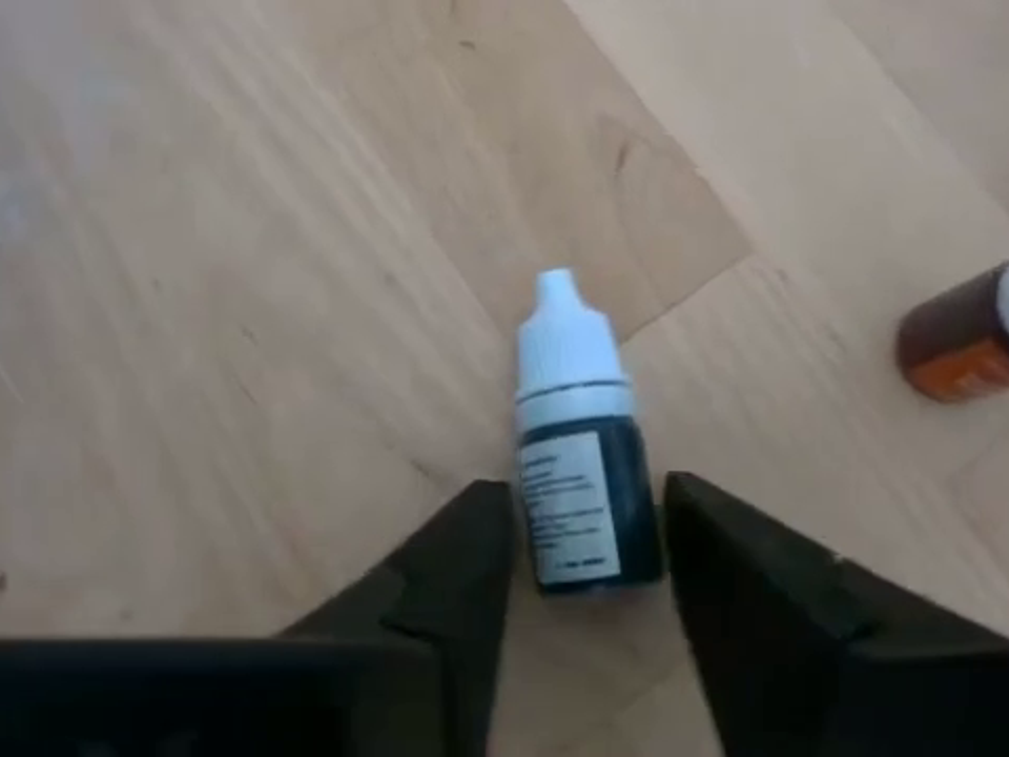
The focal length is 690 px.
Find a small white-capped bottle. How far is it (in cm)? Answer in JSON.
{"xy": [587, 495], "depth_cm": 9.2}
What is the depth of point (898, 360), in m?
0.111
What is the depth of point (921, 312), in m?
0.108
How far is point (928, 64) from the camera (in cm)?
12.3
